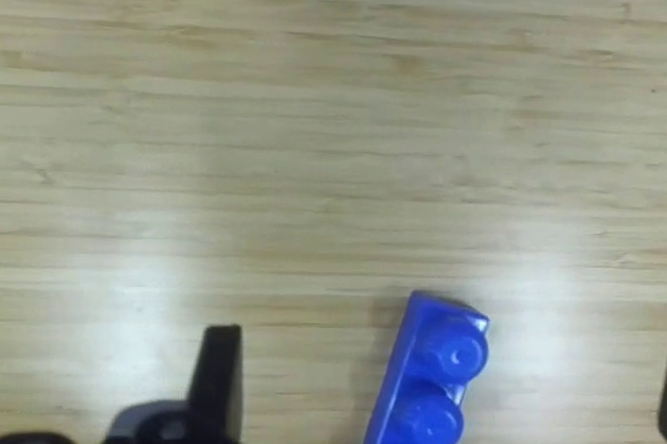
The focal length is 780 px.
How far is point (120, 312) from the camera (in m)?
0.332
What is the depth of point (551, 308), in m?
0.354
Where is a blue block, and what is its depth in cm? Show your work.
Pixel: (438, 358)
Edges: (377, 400), (462, 429)
Size in the image = sqrt((462 - 377)**2 + (429 - 400)**2) = 90 px
Real size ~ 3.8 cm
Distance = focal length * real size / size in the image = 780 * 3.8 / 90 = 32.9 cm
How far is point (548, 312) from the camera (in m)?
0.355
